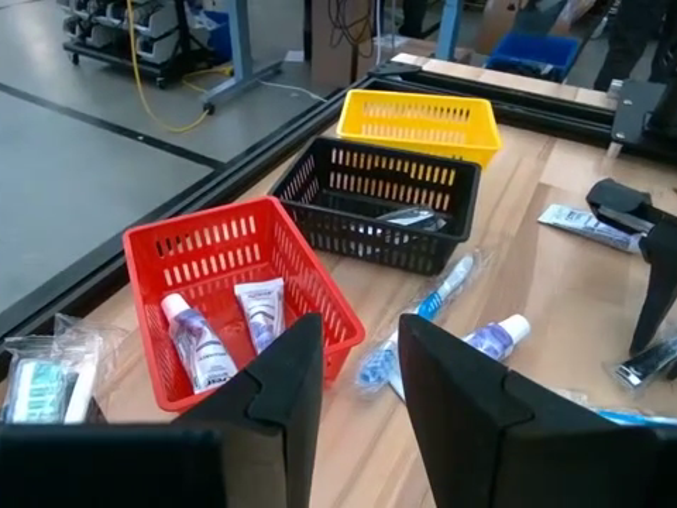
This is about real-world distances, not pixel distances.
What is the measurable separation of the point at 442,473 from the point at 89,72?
349.9cm

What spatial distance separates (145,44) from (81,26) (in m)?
0.583

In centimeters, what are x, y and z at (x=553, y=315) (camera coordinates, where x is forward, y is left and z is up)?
(34.3, -15.9, -4.6)

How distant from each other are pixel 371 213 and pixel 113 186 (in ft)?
6.009

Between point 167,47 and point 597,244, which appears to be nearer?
point 597,244

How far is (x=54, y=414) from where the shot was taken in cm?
19.6

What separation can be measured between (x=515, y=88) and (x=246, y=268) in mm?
507

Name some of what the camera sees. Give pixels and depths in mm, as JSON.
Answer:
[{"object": "toothbrush", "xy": [439, 294], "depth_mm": 339}, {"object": "red basket", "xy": [236, 275], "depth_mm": 353}]

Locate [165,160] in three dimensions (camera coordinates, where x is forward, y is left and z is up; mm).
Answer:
(2132, 820, 444)

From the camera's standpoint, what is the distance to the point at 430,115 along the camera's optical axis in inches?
20.27

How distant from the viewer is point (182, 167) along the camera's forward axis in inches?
81.98

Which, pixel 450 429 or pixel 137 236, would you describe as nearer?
pixel 450 429

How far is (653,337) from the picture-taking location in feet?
1.081

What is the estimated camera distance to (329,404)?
27.9cm

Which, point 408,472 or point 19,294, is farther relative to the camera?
point 19,294

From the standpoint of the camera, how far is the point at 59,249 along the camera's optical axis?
1607 millimetres

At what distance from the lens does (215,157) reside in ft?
7.109

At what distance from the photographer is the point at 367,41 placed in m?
2.375
